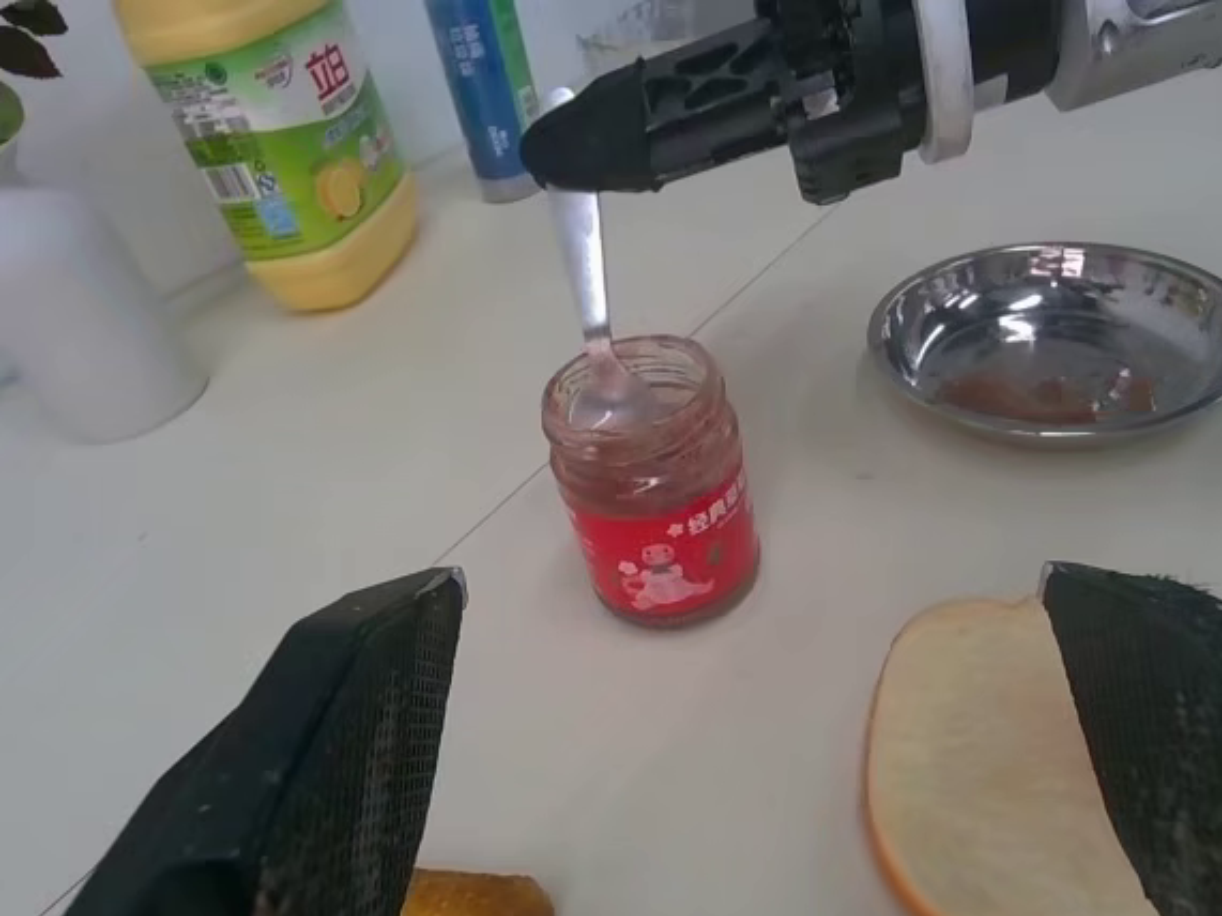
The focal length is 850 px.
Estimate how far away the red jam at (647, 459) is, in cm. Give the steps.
Physical span ≈ 8.8 cm
Edges: (623, 340), (680, 623)
Apparent span = √((680 - 623)² + (623 - 340)²) = 289 px
Distance from the camera = focal length · physical span / apparent span = 850 · 8.8 / 289 = 25.9 cm
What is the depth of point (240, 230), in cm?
47.1
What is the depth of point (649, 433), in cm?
22.4
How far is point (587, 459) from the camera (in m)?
0.233
